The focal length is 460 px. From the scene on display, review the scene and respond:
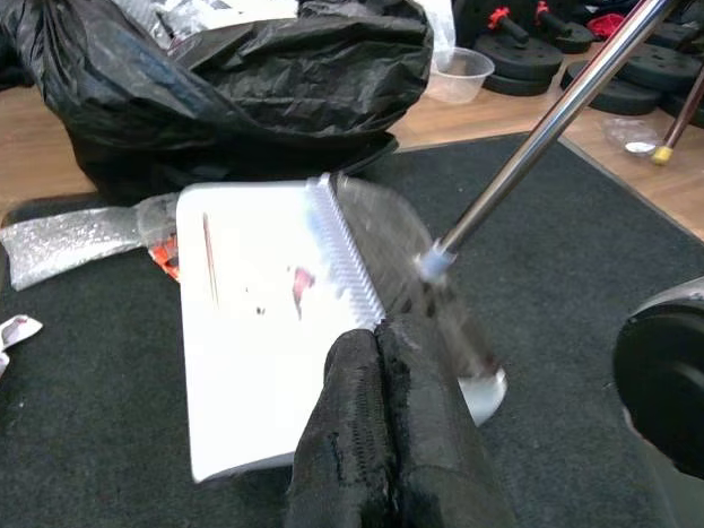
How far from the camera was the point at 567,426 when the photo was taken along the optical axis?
0.428m

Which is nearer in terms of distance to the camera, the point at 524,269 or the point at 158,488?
the point at 158,488

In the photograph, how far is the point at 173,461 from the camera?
383mm

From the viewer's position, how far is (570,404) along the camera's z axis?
444mm

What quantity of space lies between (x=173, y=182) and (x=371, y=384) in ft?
1.661

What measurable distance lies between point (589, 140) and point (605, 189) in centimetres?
16.3

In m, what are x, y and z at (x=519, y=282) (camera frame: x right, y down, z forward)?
(0.206, 0.022, 0.562)

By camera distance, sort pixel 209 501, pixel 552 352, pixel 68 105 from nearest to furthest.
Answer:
pixel 209 501, pixel 68 105, pixel 552 352

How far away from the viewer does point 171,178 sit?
0.517 meters

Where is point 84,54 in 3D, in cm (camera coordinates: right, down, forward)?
(-24.2, -18.9, 41.2)

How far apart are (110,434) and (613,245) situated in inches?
25.14

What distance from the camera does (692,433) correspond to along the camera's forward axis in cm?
21.0

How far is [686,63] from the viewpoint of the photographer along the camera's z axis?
977 millimetres

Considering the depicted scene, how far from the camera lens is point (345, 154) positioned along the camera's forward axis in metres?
0.583

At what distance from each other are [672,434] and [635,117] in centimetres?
92.6

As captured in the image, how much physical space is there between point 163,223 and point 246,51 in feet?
0.718

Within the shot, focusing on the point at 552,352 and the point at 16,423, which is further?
the point at 552,352

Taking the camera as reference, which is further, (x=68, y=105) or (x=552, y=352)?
(x=552, y=352)

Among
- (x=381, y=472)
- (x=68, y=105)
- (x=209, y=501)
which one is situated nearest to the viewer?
(x=381, y=472)

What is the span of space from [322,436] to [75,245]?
548 mm

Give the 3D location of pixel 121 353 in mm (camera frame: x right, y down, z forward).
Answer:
(-226, 88, 450)

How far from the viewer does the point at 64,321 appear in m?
0.470

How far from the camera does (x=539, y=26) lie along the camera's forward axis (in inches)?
41.92
